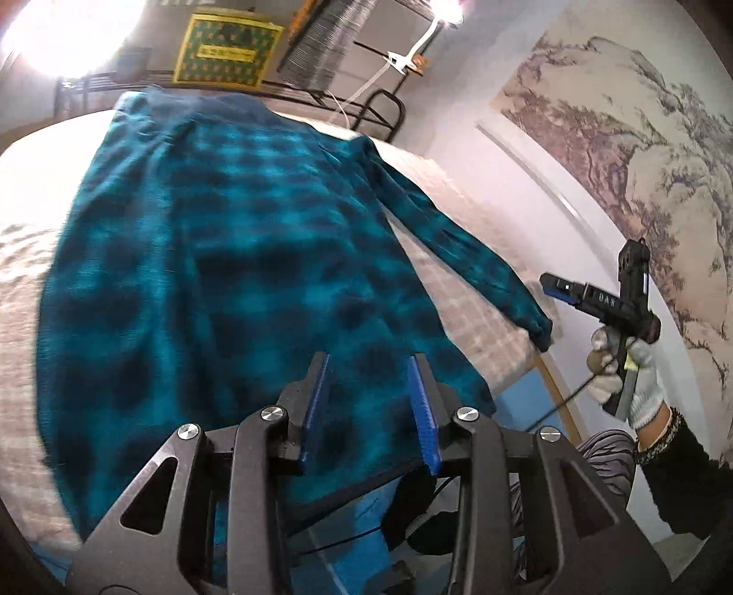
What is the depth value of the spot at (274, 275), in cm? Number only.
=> 23.4
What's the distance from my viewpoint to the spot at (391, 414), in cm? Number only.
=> 19.5
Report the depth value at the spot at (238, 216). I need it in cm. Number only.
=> 25.7
